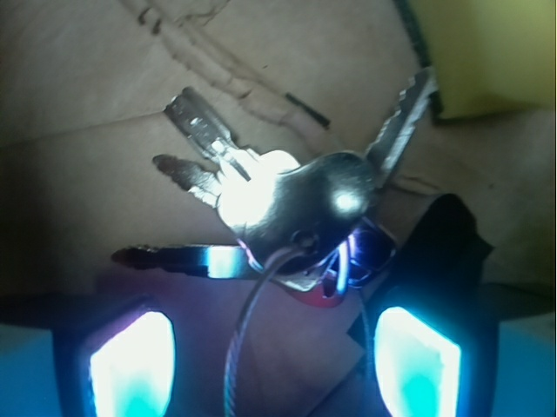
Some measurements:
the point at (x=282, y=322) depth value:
80 millimetres
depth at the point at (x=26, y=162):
72 millimetres
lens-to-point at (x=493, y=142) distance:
78 millimetres
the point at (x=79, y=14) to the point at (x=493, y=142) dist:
118 millimetres
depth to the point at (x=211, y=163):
71 millimetres
